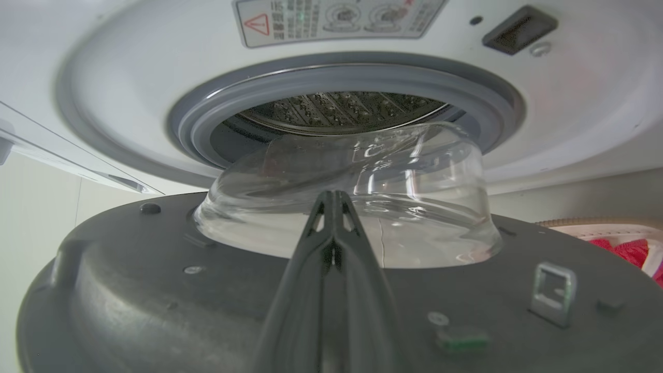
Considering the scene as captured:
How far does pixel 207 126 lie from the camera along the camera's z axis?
0.203m

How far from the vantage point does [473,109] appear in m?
0.190

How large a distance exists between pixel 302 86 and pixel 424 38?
72 mm

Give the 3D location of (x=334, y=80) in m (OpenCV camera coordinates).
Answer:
(0.003, -0.062, 0.152)

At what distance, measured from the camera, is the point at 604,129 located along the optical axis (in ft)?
0.659

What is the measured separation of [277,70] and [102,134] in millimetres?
179

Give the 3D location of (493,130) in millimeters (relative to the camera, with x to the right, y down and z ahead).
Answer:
(147, -48, 227)

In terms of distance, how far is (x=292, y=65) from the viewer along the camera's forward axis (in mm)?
141

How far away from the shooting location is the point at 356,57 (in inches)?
5.39

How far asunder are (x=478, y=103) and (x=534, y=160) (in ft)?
0.591

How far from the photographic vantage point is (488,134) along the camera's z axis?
234 millimetres

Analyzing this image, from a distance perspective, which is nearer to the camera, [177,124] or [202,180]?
[177,124]

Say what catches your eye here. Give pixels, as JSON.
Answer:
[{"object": "single machine", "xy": [130, 77]}]

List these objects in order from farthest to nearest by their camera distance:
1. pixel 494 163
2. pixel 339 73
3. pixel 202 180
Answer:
pixel 202 180 > pixel 494 163 > pixel 339 73

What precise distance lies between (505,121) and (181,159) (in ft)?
1.073

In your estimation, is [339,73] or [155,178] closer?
[339,73]

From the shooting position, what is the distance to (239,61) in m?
0.136

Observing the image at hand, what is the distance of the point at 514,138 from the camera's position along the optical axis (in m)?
0.246
